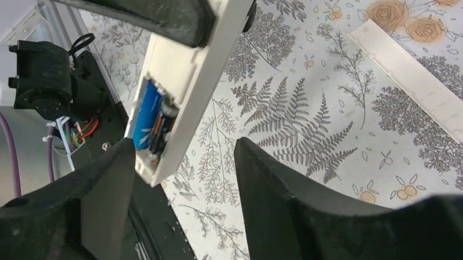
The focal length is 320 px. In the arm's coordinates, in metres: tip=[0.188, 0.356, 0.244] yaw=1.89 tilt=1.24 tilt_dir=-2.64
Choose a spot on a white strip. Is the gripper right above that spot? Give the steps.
White strip: pixel (443, 105)
Spot straight below the gripper: (184, 144)
Error right in the picture ~ 0.153 m
Error up in the picture ~ 0.064 m
Picture right, in the arm's axes = (cos(yaw), sin(yaw)) = (cos(1.89), sin(1.89)) = (-0.314, 0.949)
Picture up, in the arm's axes = (-sin(yaw), cos(yaw)) = (-0.949, -0.314)
Move = error right * picture right + error up * picture up = 0.153 * (-0.314, 0.949) + 0.064 * (-0.949, -0.314) = (-0.109, 0.125) m
Target = tip + move = (0.188, 0.356) + (-0.109, 0.125) = (0.079, 0.481) m
Distance to move = sqrt((-0.109)**2 + 0.125**2) = 0.166 m
Lined up (within 0.02 m)? 0.166 >= 0.02, so no
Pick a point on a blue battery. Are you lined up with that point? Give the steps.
Blue battery: pixel (152, 100)
Spot straight below the gripper: (184, 144)
Error right in the picture ~ -0.010 m
Error up in the picture ~ 0.019 m
Picture right, in the arm's axes = (cos(yaw), sin(yaw)) = (cos(1.89), sin(1.89)) = (-0.314, 0.949)
Picture up, in the arm's axes = (-sin(yaw), cos(yaw)) = (-0.949, -0.314)
Move = error right * picture right + error up * picture up = -0.010 * (-0.314, 0.949) + 0.019 * (-0.949, -0.314) = (-0.015, -0.015) m
Target = tip + move = (0.188, 0.356) + (-0.015, -0.015) = (0.173, 0.341) m
Distance to move = sqrt((-0.015)**2 + (-0.015)**2) = 0.021 m
Lined up (within 0.02 m)? 0.021 >= 0.02, so no
